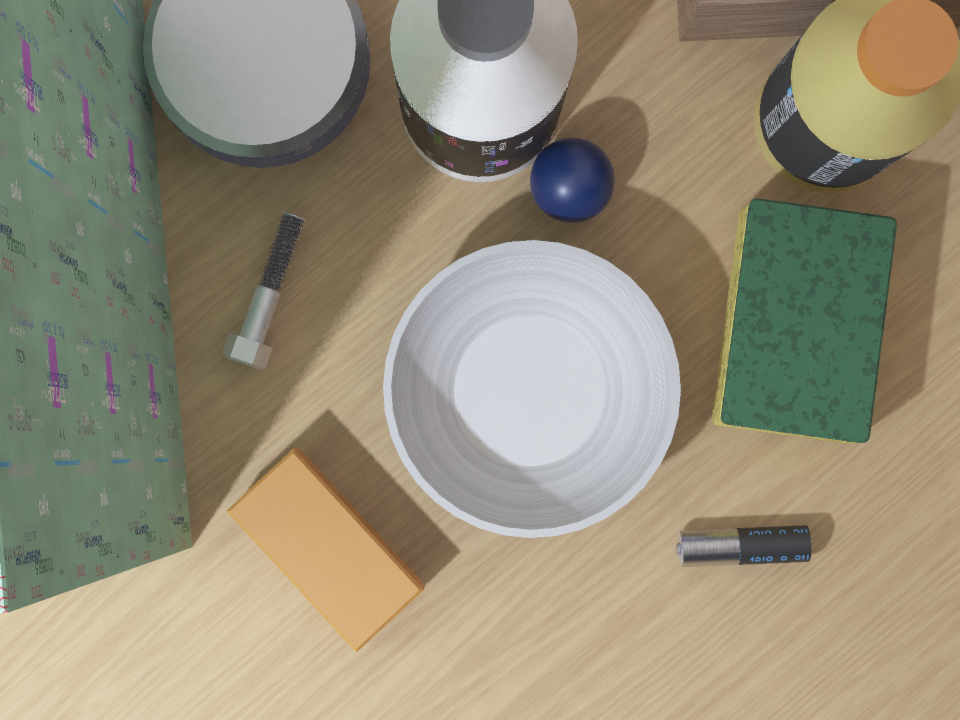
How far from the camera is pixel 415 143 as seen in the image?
72.8 cm

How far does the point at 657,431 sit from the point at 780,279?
0.242 feet

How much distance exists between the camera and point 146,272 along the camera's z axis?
0.688 metres

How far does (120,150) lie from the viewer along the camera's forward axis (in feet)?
2.156

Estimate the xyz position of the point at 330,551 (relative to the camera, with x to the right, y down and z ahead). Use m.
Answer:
(-0.056, 0.072, 0.709)

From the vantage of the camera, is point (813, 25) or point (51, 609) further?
point (51, 609)

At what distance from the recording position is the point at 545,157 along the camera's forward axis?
0.718 metres

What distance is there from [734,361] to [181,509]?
0.713 feet

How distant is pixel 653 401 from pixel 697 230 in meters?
0.074

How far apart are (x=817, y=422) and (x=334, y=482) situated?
18.8cm

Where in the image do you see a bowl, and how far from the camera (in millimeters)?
(531, 389), 736 millimeters

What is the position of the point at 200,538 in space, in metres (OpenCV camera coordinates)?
(-0.109, 0.070, 0.736)

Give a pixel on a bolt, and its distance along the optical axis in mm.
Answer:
(265, 299), 728 mm

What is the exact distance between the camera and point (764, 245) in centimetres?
71.1

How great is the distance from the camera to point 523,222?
0.743 metres

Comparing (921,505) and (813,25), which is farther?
(921,505)

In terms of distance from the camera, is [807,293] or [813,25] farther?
[807,293]

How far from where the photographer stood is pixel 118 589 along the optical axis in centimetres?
73.4

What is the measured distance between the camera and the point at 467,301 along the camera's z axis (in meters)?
0.726
